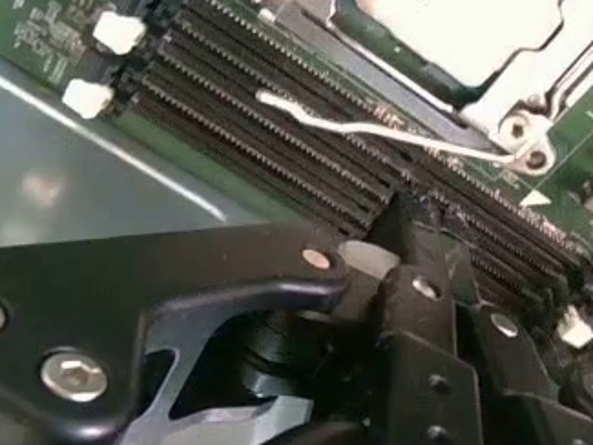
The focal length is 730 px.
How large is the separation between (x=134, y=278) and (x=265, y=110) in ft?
0.376

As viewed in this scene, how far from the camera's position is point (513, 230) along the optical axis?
202 mm

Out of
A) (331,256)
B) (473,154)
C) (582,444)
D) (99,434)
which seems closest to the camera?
(99,434)

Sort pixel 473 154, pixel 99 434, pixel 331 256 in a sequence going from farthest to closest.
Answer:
pixel 473 154, pixel 331 256, pixel 99 434

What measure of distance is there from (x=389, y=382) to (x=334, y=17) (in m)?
0.115

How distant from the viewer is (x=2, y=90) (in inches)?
7.86

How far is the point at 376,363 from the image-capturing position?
0.096m

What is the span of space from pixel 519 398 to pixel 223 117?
12.6 centimetres

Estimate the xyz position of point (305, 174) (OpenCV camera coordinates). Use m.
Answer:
(0.003, -0.013, 0.206)

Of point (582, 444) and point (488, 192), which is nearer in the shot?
point (582, 444)

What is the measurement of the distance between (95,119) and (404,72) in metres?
0.085

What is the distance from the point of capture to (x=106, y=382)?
0.072 m

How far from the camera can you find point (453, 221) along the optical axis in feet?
0.503

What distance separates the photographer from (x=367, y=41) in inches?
7.19

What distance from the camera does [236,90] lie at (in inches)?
7.66

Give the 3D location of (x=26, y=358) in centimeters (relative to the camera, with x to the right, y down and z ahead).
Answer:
(-2.6, 1.3, 7.1)

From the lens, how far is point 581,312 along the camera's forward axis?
7.87 inches

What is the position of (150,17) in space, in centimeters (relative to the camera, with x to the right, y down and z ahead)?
(-3.4, -4.8, 18.0)

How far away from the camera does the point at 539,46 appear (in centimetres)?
17.0

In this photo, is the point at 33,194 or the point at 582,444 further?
the point at 33,194

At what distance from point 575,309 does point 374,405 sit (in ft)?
0.444

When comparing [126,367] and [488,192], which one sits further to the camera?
[488,192]
